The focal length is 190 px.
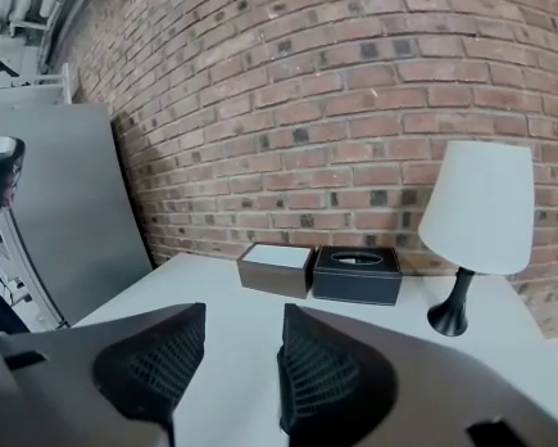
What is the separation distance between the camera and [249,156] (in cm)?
55.1

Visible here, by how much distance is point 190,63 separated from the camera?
1.561 feet

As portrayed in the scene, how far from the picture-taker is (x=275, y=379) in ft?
1.025

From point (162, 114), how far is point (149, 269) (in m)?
0.751

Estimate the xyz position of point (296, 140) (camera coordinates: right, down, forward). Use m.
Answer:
(0.051, -0.219, 0.490)

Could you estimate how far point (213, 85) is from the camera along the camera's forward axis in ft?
1.611

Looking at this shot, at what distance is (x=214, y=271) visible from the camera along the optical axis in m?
0.673

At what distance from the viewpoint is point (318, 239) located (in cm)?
58.2

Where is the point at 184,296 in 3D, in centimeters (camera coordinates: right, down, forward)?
(-29.5, 23.6, 55.3)

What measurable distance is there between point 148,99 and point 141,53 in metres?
0.217

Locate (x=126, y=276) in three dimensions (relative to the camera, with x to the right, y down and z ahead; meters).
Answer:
(-0.712, 0.268, 0.738)

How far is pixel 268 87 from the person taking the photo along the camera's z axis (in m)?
0.451

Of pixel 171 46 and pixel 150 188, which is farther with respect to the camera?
pixel 150 188

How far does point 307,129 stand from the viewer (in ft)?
1.540

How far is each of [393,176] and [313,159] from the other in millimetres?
206

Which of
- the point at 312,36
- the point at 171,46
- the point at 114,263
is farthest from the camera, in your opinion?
the point at 114,263

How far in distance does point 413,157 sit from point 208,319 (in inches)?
25.69

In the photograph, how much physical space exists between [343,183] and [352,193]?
1.41 inches

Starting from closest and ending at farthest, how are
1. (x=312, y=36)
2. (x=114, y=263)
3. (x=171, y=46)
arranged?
(x=312, y=36) → (x=171, y=46) → (x=114, y=263)

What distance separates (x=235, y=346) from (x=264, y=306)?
0.135 metres

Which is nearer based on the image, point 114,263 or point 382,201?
point 382,201

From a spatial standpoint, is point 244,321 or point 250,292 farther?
point 250,292

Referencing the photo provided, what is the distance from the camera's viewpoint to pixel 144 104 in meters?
0.596
